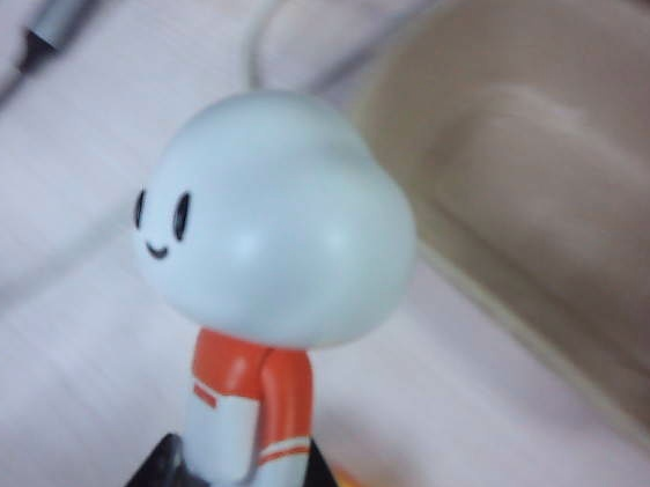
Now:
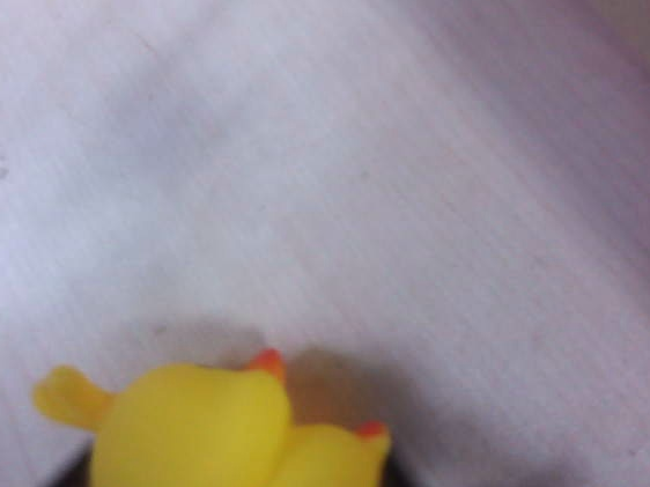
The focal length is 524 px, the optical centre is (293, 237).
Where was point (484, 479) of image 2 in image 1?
out of view
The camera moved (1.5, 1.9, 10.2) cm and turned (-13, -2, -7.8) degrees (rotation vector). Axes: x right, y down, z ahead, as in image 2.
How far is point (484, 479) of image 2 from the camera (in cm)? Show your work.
Match in image 1: out of view, so can't triangulate
Depth by eye ≈ 10.5 cm
